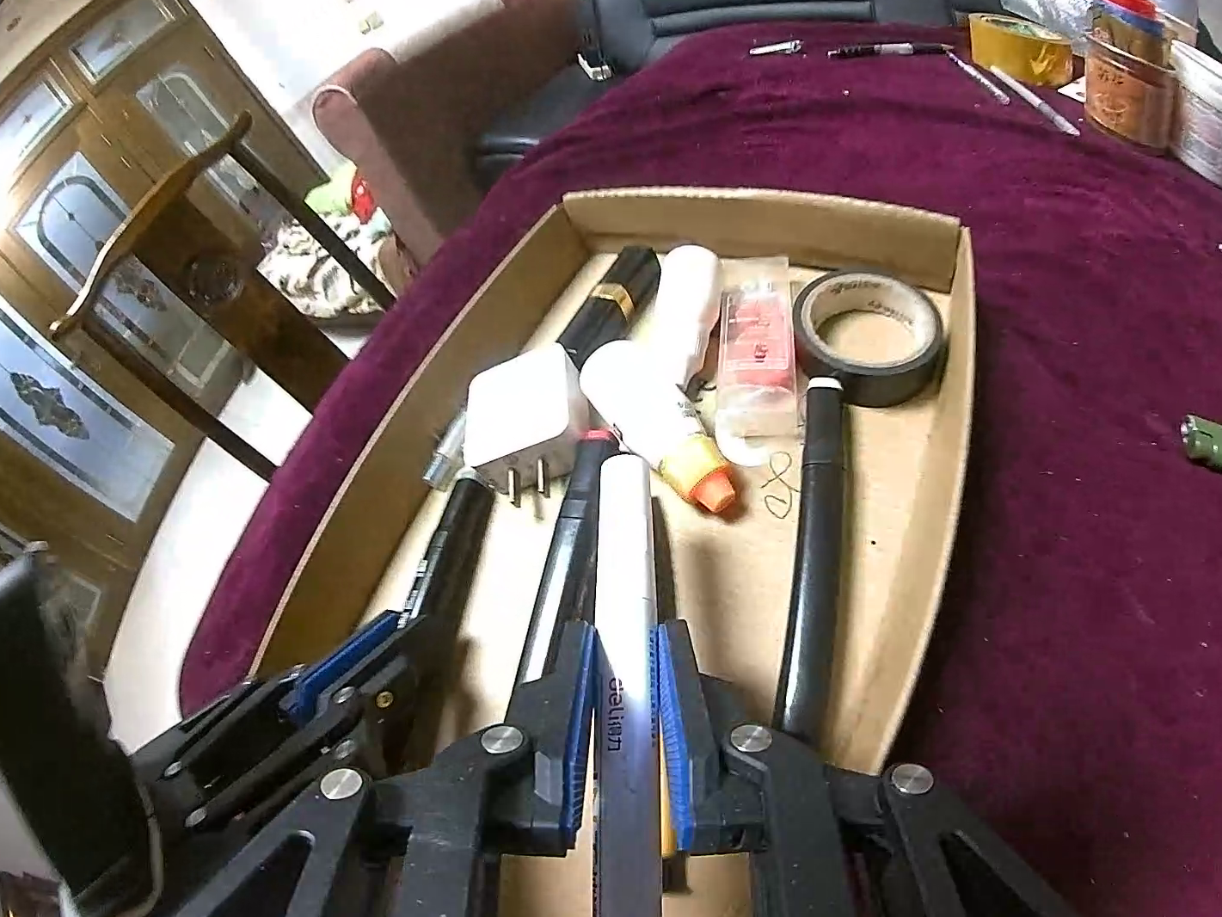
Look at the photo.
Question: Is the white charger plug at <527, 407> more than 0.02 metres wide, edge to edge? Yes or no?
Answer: Yes.

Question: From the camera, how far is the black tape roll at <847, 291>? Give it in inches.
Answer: 7 inches.

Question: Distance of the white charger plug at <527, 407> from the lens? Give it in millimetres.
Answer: 196 millimetres.

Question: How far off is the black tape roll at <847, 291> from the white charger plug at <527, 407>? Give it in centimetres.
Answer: 13 centimetres.

